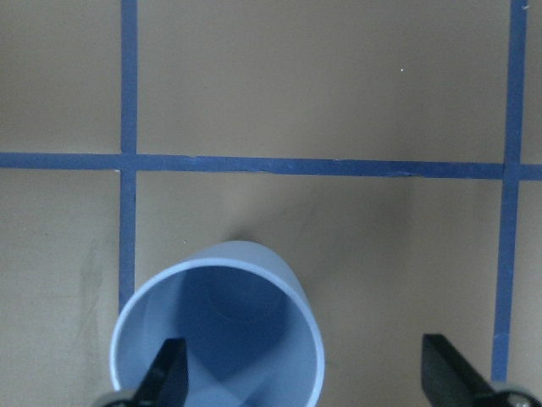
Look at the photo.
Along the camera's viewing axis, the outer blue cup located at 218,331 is 22.7 cm out.
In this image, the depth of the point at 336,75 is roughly 23.6 cm.
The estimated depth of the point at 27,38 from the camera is 23.9 cm.
